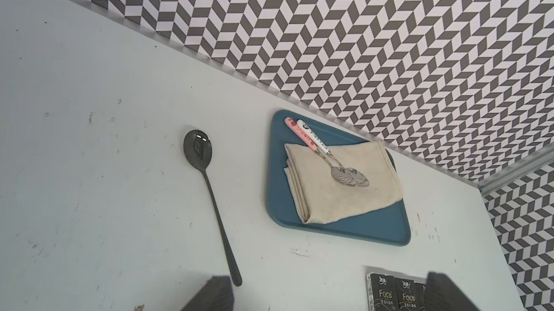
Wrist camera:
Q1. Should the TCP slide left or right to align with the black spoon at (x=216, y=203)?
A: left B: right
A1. A: left

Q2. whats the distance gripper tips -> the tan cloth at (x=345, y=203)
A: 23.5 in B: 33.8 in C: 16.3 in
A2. C: 16.3 in

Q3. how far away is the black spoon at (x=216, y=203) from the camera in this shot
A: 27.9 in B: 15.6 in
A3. B: 15.6 in

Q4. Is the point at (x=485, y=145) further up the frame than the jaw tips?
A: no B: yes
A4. B: yes

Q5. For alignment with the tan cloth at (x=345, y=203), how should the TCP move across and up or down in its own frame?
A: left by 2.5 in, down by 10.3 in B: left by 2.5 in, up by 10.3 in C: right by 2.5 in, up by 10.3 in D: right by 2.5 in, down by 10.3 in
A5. D: right by 2.5 in, down by 10.3 in

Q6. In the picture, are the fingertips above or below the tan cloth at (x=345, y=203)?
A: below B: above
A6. A: below

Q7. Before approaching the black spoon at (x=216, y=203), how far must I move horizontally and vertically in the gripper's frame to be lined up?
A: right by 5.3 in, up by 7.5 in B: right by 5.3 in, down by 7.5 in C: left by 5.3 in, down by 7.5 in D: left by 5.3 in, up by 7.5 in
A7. C: left by 5.3 in, down by 7.5 in

